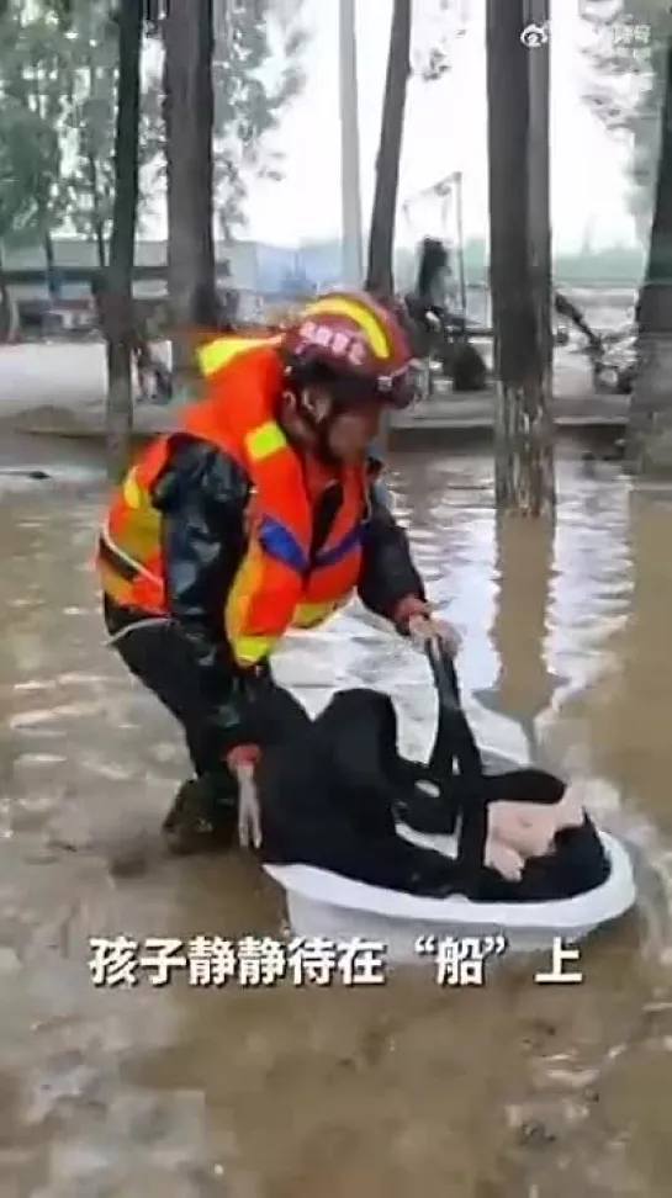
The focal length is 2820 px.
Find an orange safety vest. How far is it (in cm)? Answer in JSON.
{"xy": [269, 512], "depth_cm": 462.6}
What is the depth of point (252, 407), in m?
4.698
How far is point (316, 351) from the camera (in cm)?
457.6
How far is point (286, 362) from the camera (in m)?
4.651
